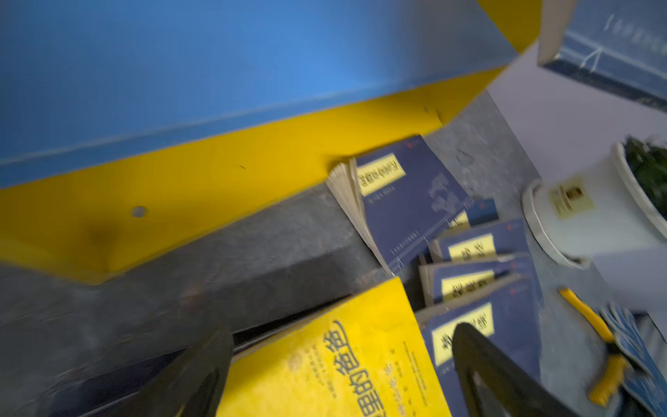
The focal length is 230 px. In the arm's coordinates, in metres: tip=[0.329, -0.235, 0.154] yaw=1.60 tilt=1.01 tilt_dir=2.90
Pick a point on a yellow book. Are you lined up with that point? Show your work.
Yellow book: pixel (335, 360)
Going straight down, the gripper lands at: (292, 340)
Error right in the picture ≈ 0.033 m
Error up in the picture ≈ -0.011 m
Picture right, in the arm's axes = (cos(yaw), sin(yaw)) = (cos(1.60), sin(1.60)) = (-0.029, 1.000)
Picture up, in the arm's axes = (-sin(yaw), cos(yaw)) = (-1.000, -0.029)
Move = error right × picture right + error up × picture up = 0.033 × (-0.029, 1.000) + (-0.011) × (-1.000, -0.029) = (0.010, 0.033) m
New position = tip + move = (0.329, -0.235) + (0.010, 0.033) = (0.339, -0.202) m
Distance to move = √(0.010² + 0.033²) = 0.034 m
Lined up (within 0.02 m)? 0.034 ≥ 0.02, so no
